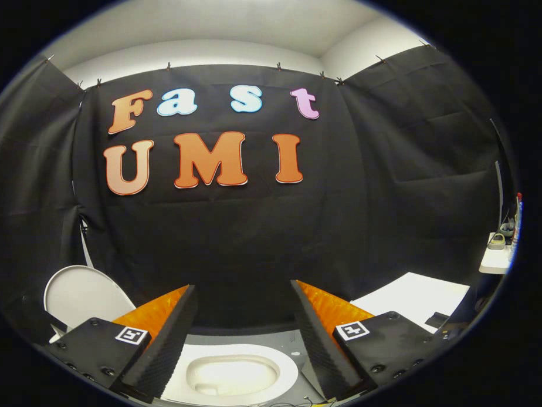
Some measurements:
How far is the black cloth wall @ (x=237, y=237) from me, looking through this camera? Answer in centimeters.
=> 100.1 centimeters.
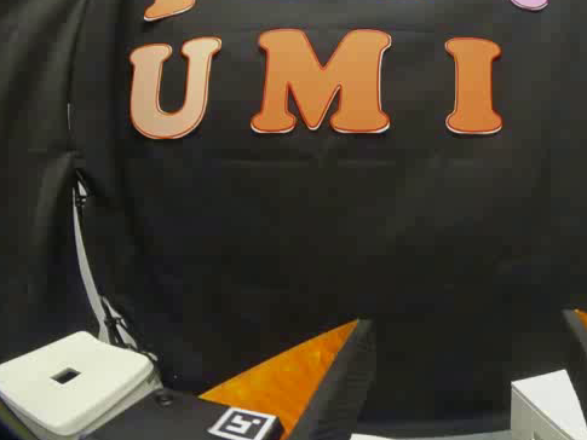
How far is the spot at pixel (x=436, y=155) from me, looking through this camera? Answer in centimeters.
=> 99.4 centimeters.
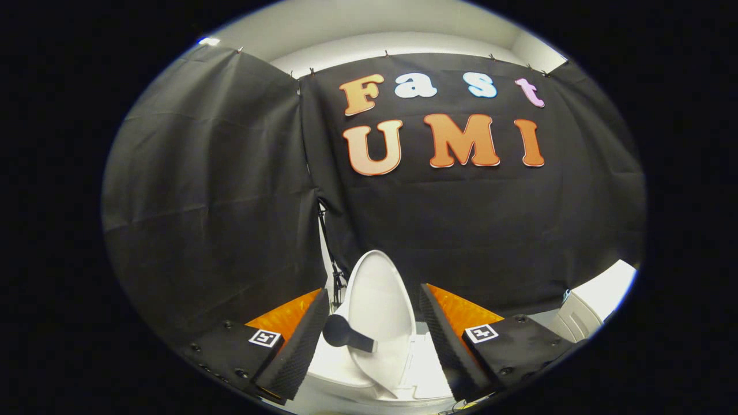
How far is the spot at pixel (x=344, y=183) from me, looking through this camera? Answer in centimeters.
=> 106.1 centimeters.
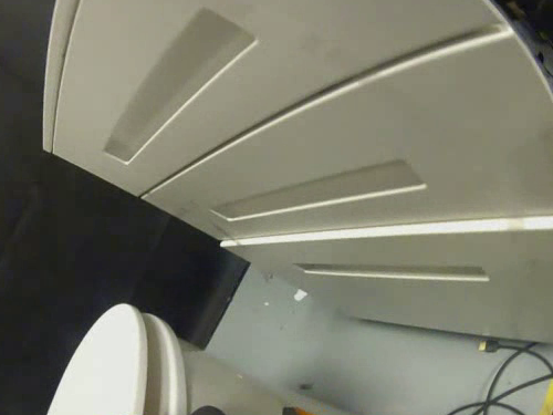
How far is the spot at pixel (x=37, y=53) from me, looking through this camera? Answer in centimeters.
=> 81.3 centimeters.
